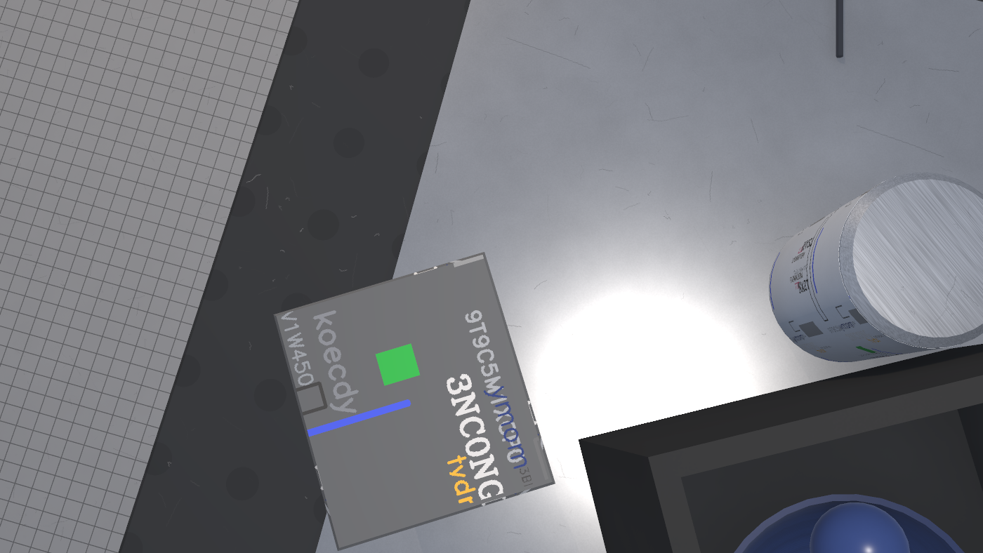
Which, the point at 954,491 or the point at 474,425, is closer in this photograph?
the point at 474,425

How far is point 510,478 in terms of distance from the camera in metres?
0.28

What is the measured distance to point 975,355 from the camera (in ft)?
1.25

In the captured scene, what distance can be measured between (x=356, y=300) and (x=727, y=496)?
10.85 inches

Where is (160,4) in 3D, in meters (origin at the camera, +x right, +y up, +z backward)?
(-0.445, 0.366, -1.286)

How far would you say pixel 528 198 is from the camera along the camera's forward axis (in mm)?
508

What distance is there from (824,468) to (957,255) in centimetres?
14.3

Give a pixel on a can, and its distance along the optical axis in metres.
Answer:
[885,272], 0.391 metres

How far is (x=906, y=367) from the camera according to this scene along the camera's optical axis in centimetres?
41.7

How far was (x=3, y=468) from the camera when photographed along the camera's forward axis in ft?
3.92

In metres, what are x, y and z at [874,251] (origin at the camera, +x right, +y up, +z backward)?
(0.157, 0.010, -0.393)

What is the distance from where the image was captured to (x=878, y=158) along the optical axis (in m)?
0.51

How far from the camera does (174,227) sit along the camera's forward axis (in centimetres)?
124.1

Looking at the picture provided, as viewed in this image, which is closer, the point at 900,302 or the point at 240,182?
the point at 900,302

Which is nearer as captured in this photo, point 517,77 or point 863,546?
point 863,546

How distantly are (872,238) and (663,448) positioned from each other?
16.1cm

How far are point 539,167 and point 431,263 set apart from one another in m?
0.08

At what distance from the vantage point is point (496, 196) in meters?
0.51
